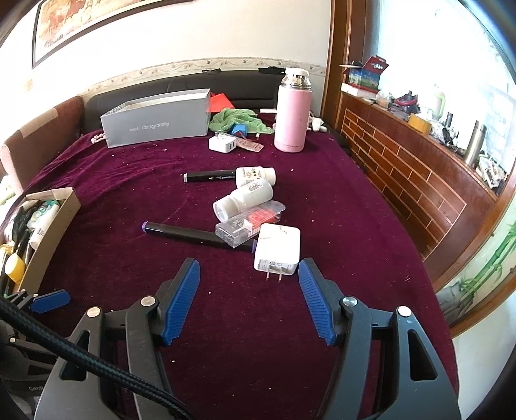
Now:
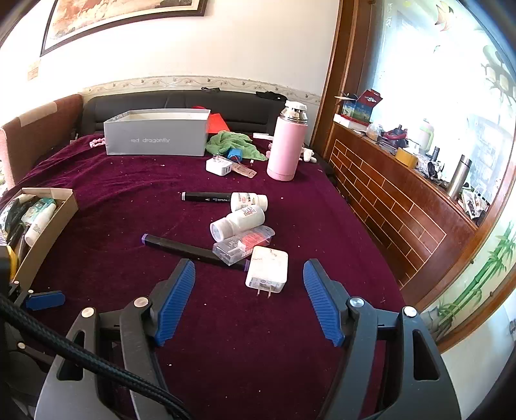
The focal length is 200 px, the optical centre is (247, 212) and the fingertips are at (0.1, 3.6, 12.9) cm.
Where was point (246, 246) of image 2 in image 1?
[253, 224]
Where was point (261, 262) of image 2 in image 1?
[269, 241]
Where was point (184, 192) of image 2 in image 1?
[186, 174]
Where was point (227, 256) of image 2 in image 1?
[231, 238]
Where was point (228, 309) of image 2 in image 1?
[235, 296]
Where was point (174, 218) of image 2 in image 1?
[177, 202]
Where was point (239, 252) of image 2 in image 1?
[244, 232]
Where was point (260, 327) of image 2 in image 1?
[271, 315]
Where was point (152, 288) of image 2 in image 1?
[158, 284]
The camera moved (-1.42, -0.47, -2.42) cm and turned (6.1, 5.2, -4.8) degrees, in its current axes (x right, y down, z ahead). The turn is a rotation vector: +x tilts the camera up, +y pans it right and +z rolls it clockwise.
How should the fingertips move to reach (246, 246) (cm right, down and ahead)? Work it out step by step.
Same point in image 1: (253, 224)
Lens distortion: small
Corrected for the turn = (253, 224) rotated by (-6.1, -5.2, 4.8) degrees = (233, 245)
Shift in x = 233 − 246 = -13 px
Pixels from centre = 233 − 247 = -14 px
Depth = (focal length × move right − pixels from centre × move ahead) / shift = (200 × (-1.42) − (-14) × (-2.42)) / (-13) = (-284 − 33.88) / (-13) = -317.88 / (-13) = 24.5 cm
Right of the camera = (x − centre x) × depth / focal length = (246 − 247) × 24.5 / 200 = -0.1 cm
Down from the camera = (y − centre y) × depth / focal length = (246 − 212) × 24.5 / 200 = 4.2 cm
From the fingertips = (right, down, depth) − fingertips = (-0.1, 4.2, 24.5) − (0.1, 3.6, 12.9) = (-0.2, 0.6, 11.6) cm
Would the fingertips close on that exact spot? no
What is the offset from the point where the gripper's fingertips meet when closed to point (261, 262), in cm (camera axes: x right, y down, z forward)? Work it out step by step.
Same point in image 1: (269, 241)
Lens distortion: small
Corrected for the turn = (269, 241) rotated by (-6.1, -5.2, 4.8) degrees = (248, 264)
Shift in x = 248 − 261 = -13 px
Pixels from centre = 248 − 247 = 1 px
Depth = (focal length × move right − pixels from centre × move ahead) / shift = (200 × (-1.42) − 1 × (-2.42)) / (-13) = (-284 − (-2.42)) / (-13) = -281.58 / (-13) = 21.7 cm
Right of the camera = (x − centre x) × depth / focal length = (261 − 247) × 21.7 / 200 = 1.5 cm
Down from the camera = (y − centre y) × depth / focal length = (262 − 212) × 21.7 / 200 = 5.4 cm
From the fingertips = (right, down, depth) − fingertips = (1.5, 5.4, 21.7) − (0.1, 3.6, 12.9) = (1.4, 1.8, 8.8) cm
Would the fingertips close on that exact spot? no
